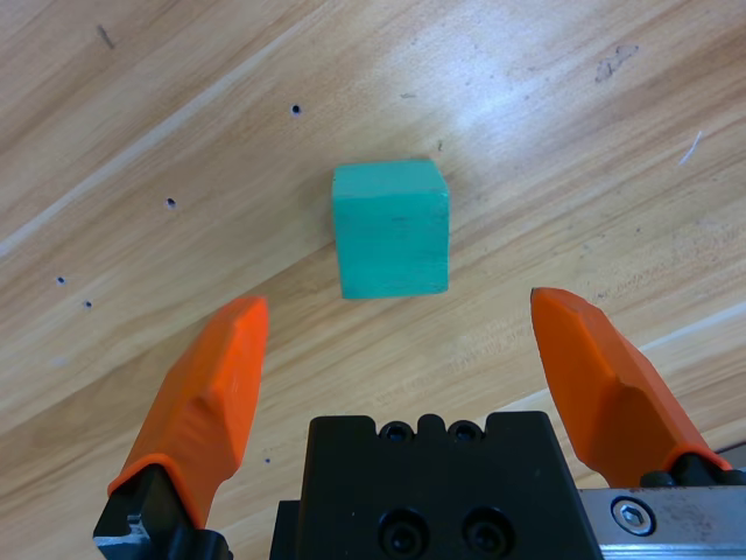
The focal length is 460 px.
To grasp the green cube at <389, 229>, the gripper must open about 4.0 centimetres.
The picture puts the green cube at <389, 229> at a depth of 16.0 centimetres.
